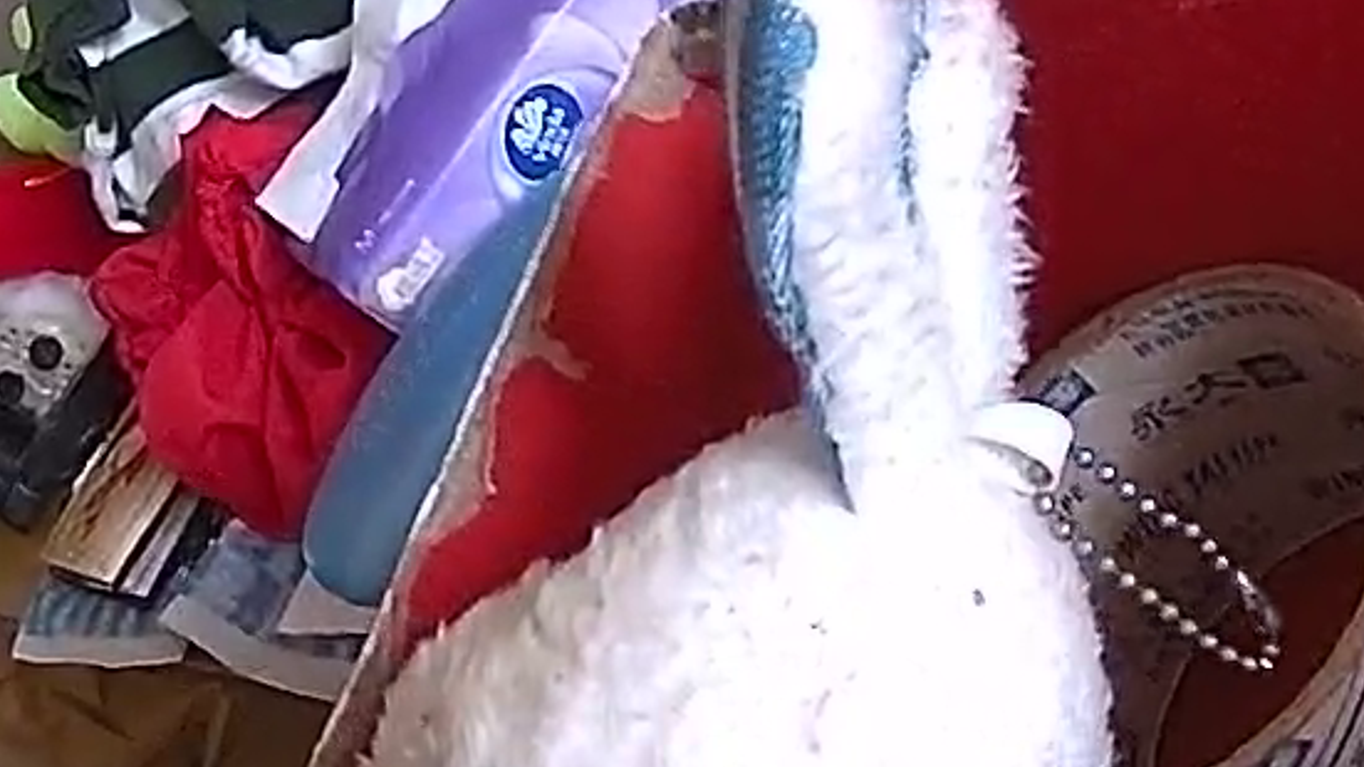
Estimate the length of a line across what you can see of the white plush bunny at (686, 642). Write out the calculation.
Physical size ≈ 5.6 cm
Endpoints: (398, 683), (1085, 587)
Size in pixels = √((1085 − 398)² + (683 − 587)²) = 694 px
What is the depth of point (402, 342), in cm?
51.1
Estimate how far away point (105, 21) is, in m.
0.693
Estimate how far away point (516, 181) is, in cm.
54.2
